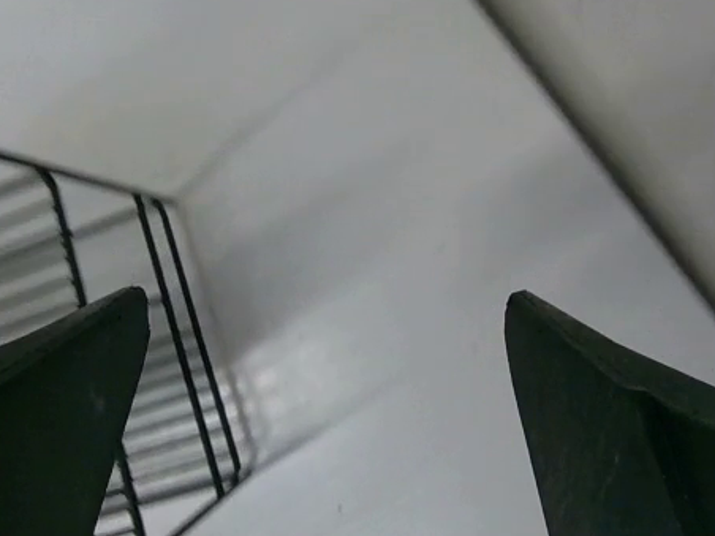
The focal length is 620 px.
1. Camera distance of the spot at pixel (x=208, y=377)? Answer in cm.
43.1cm.
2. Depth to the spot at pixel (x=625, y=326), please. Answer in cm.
39.1cm.
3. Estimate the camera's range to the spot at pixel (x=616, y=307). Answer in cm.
39.2cm.
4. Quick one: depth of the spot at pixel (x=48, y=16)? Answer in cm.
46.2cm.
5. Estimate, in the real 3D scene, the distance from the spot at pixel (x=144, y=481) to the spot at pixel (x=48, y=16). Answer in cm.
35.5cm.
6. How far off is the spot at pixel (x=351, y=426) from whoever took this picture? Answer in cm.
41.5cm.
